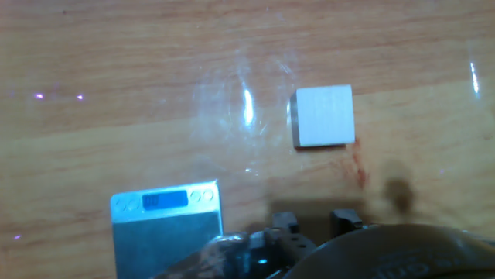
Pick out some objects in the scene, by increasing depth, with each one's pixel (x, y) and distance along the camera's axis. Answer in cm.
1. white square block: [323, 115], 30.7 cm
2. silver digital scale: [154, 230], 33.9 cm

